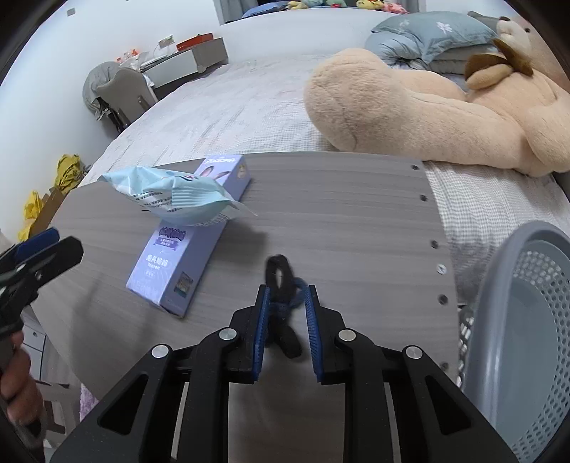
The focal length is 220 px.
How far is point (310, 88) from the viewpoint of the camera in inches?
10.33

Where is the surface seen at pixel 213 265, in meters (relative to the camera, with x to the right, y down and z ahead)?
(-0.059, 0.018, 0.169)

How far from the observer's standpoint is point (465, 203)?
284 millimetres

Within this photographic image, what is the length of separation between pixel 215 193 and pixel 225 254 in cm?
6.7

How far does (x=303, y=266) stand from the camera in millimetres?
157

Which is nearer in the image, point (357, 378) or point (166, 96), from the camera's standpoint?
point (357, 378)

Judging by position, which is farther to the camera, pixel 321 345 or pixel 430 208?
pixel 430 208

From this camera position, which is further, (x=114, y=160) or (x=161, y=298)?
(x=114, y=160)

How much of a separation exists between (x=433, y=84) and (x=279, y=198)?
2.005ft

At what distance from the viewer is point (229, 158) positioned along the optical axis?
0.193m

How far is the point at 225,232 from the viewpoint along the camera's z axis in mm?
185

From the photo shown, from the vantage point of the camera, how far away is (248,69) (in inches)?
38.05

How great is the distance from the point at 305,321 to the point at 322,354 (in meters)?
0.065

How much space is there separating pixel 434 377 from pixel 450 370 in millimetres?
86

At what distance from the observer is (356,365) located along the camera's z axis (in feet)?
0.199

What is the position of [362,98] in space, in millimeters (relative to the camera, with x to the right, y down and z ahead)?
(101, -191, 231)

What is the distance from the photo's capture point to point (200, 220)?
5.34 inches

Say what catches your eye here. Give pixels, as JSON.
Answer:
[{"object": "black cord", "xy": [281, 274]}, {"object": "grey basket", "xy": [516, 320]}]
